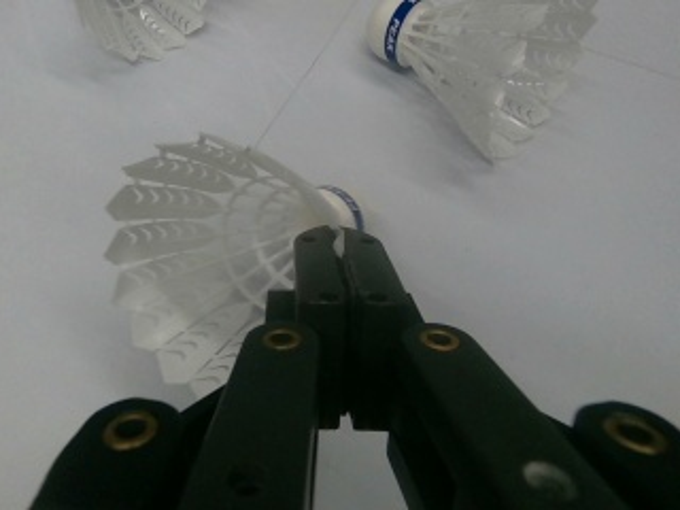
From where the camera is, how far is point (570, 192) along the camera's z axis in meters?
0.186

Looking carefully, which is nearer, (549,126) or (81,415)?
(81,415)

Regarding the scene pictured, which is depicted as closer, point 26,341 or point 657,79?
point 26,341

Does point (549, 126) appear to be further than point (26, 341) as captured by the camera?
Yes

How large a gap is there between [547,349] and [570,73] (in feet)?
0.425

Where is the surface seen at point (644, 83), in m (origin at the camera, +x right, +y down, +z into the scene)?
(0.133, -0.075, 0.215)

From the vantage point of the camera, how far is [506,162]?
18.9cm

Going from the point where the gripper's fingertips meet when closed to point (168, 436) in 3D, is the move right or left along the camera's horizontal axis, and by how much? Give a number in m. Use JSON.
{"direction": "left", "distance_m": 0.019}

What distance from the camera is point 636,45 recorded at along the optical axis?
225mm

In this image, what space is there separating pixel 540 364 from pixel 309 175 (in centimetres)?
10.4

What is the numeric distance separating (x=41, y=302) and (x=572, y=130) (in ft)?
0.703

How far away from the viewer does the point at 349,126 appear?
19.0cm

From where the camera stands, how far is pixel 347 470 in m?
0.135

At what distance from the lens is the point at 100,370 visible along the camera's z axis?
140mm

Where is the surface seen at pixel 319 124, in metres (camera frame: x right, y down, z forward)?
(-0.009, -0.054, 0.189)

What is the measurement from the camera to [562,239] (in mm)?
177

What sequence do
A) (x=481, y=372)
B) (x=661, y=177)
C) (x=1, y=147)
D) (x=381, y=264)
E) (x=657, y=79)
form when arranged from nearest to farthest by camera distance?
(x=481, y=372), (x=381, y=264), (x=1, y=147), (x=661, y=177), (x=657, y=79)

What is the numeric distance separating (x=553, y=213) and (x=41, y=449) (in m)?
0.191

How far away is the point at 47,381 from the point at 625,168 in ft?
0.738

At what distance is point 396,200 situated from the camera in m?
0.177

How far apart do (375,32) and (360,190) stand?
0.227ft

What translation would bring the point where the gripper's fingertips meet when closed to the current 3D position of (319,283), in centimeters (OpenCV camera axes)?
(-0.2, -0.1, -2.6)

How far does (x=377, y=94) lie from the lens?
0.652 feet

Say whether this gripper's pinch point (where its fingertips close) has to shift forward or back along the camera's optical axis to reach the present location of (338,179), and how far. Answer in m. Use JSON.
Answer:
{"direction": "forward", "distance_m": 0.066}

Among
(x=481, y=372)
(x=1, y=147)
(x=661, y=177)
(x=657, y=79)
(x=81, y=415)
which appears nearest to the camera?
(x=481, y=372)

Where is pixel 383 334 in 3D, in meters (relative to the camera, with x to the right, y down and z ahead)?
(0.007, 0.014, 0.080)

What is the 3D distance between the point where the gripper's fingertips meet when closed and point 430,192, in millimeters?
82
